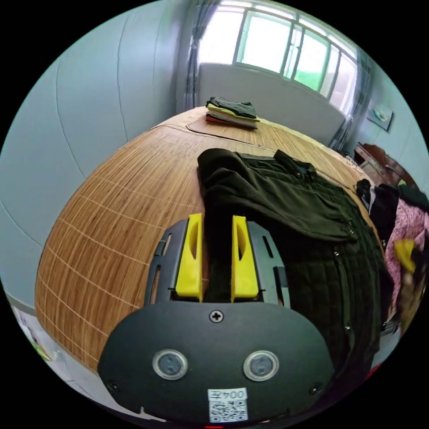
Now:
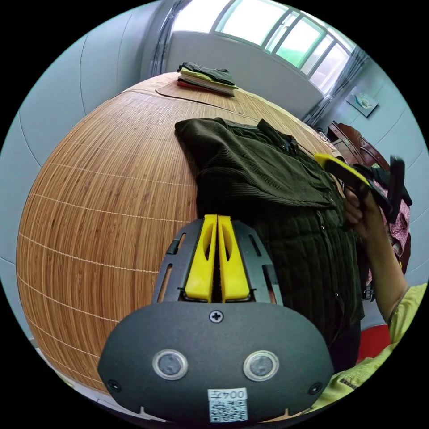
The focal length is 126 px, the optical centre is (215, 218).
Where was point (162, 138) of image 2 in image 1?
[187, 170]
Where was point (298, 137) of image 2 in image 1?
[320, 164]
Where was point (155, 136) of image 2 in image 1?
[181, 167]
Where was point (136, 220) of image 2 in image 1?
[156, 229]
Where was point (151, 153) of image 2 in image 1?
[176, 182]
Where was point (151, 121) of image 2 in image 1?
[180, 155]
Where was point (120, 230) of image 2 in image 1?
[143, 234]
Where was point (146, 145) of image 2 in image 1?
[173, 175]
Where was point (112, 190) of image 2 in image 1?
[143, 206]
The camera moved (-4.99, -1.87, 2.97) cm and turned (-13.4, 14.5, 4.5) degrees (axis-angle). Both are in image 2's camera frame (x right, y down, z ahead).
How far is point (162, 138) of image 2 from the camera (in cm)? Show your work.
Same point in image 1: (187, 170)
Lens distortion: too large to triangulate
Estimated depth ≈ 22.0 cm
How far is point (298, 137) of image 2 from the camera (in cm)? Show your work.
Same point in image 1: (320, 164)
Lens distortion: too large to triangulate
Estimated depth ≈ 55.4 cm
